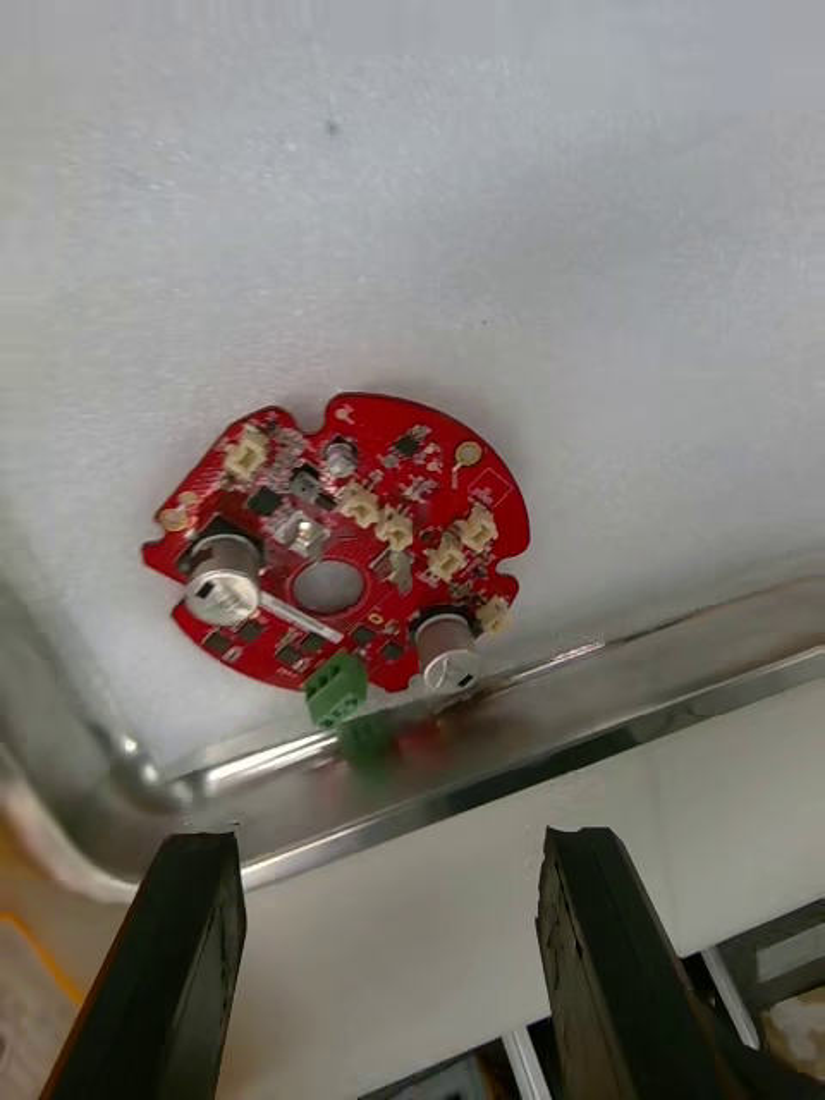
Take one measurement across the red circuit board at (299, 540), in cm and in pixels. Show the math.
Actual size ≈ 9.1 cm
Endpoints: (160, 538), (528, 544)
Size in the image = √((528 - 160)² + (544 - 538)²) = 368 px
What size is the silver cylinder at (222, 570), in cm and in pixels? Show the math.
Actual size ≈ 2.0 cm
Endpoints: (222, 535), (222, 624)
Size in the image = 624 - 535 = 89 px
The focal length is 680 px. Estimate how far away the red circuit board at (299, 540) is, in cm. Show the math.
Distance = focal length · actual size / size in the image = 680 · 9.1 / 368 = 16.8 cm
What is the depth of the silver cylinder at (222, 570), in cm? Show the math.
Distance = focal length · actual size / size in the image = 680 · 2.0 / 89 = 15.3 cm
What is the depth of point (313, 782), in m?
0.195
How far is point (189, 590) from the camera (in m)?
0.146
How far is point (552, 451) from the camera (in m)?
0.179
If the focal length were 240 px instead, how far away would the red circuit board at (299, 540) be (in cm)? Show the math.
Distance = focal length · actual size / size in the image = 240 · 9.1 / 368 = 5.9 cm
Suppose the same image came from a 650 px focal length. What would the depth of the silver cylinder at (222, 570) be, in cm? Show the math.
Distance = focal length · actual size / size in the image = 650 · 2.0 / 89 = 14.6 cm
